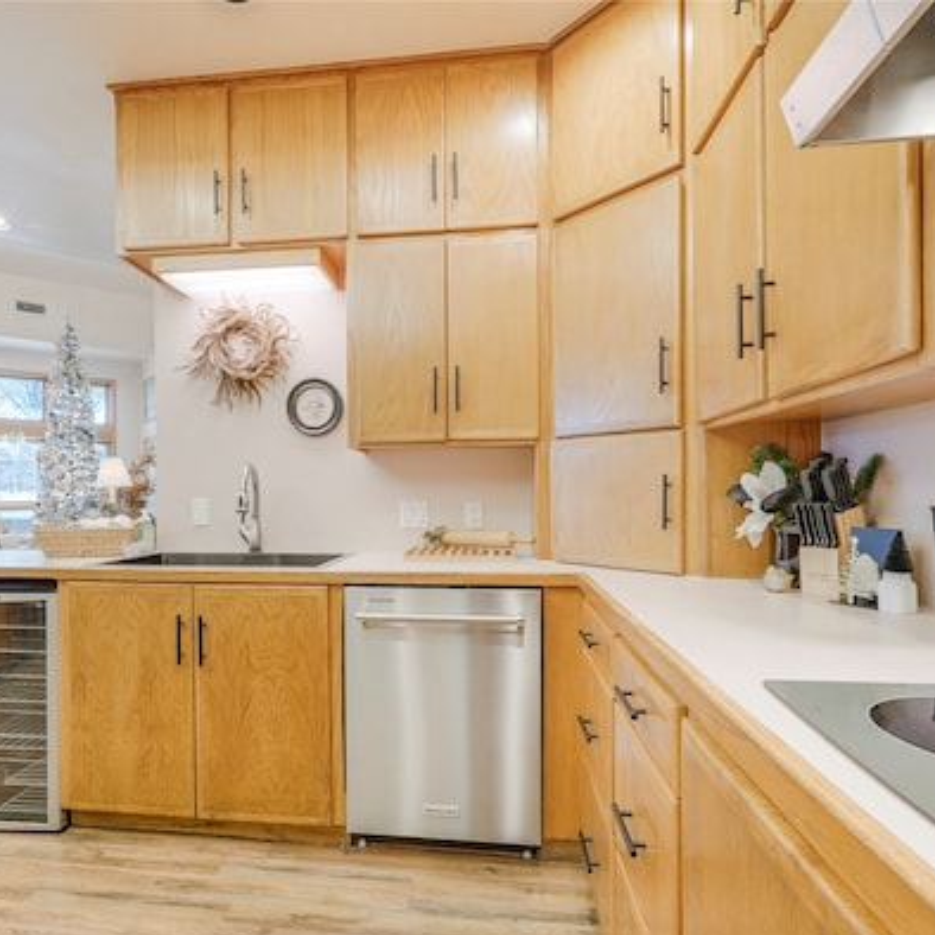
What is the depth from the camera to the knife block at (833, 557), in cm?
158.9
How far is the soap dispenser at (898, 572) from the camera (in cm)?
138.0
